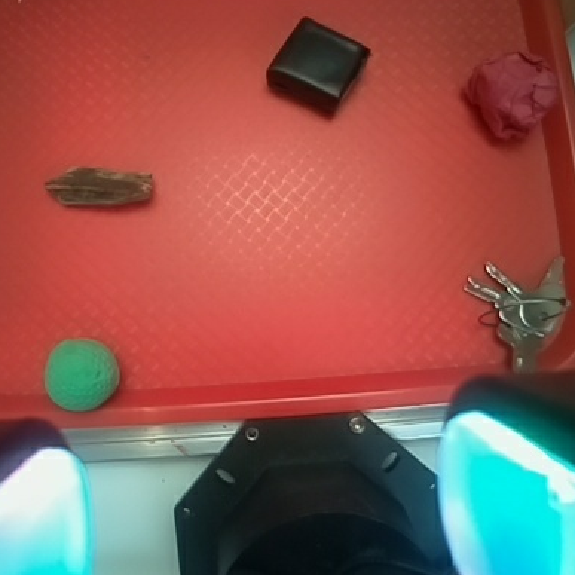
**Which way would a fan aimed from the black block at (317,63) at the keys at (520,303) push the air, right or left as seen by the camera?**
right

**After a horizontal flip of the picture, which one should I tell a viewer is the leftmost, the green ball at (83,372) or the keys at (520,303)?**
the keys

**Rotate the picture so its left edge becomes the top. Is the red crumpled wad at (510,94) now above or below the green ball at (83,372)?**
below

**Suppose each object is pasted where the other one was. Is the red crumpled wad at (510,94) now to the right or left of the black block at (317,63)?**
left

